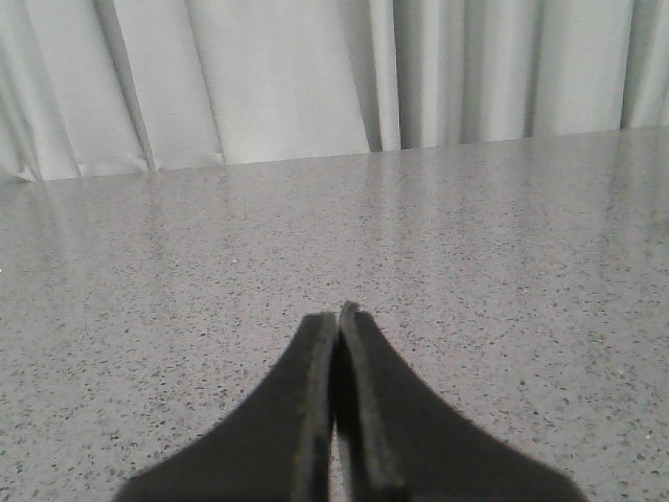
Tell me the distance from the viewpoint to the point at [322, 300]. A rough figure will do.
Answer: about 33 centimetres
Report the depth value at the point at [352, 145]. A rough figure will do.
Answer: about 69 centimetres
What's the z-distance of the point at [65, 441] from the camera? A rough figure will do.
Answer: about 23 centimetres
